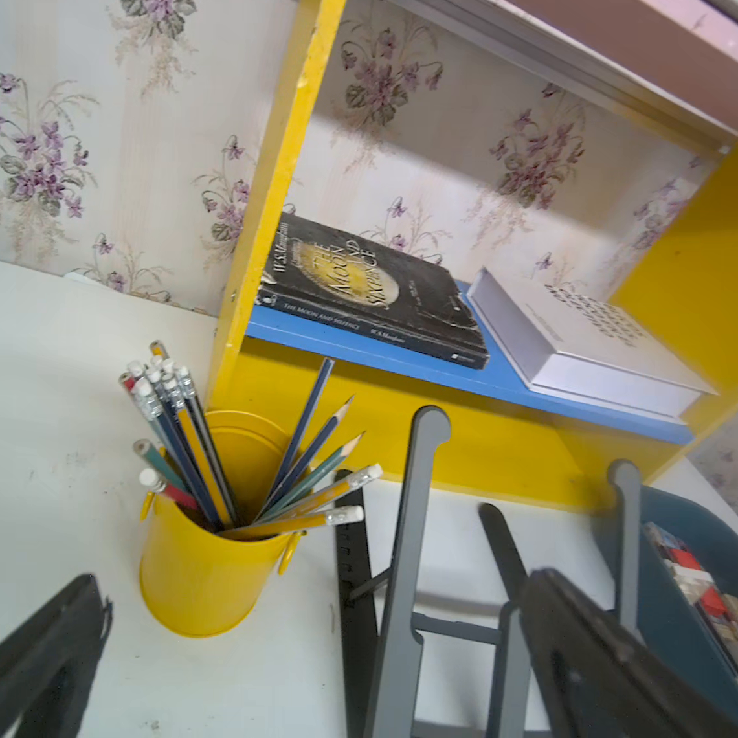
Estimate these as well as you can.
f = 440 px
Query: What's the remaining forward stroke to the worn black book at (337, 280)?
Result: 31.6cm.
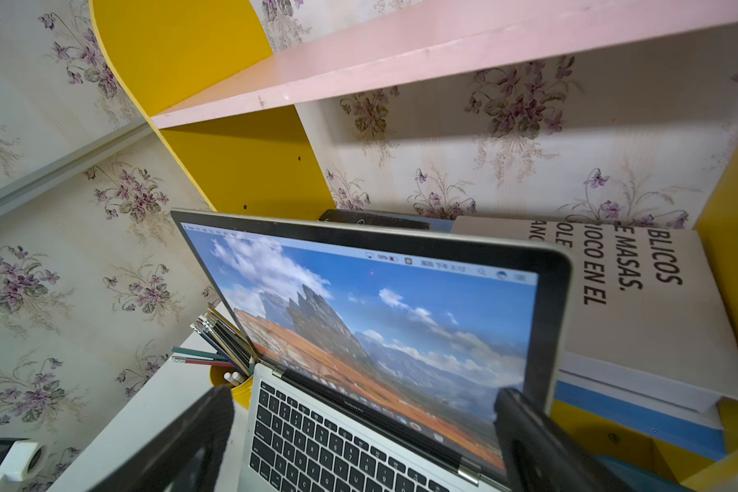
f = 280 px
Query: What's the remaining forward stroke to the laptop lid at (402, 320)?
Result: 6.4cm.
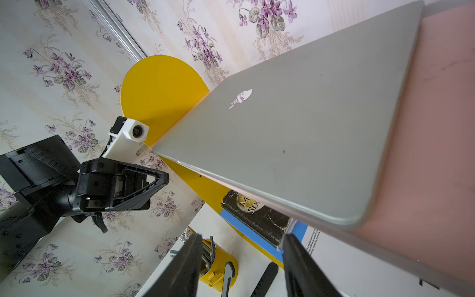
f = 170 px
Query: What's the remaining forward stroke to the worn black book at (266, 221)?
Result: 20.5cm.
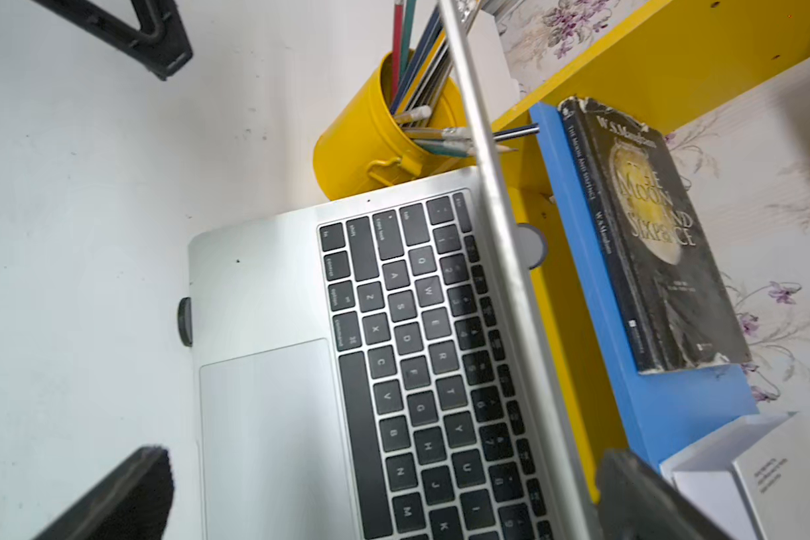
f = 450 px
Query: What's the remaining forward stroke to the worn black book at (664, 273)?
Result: 24.2cm.
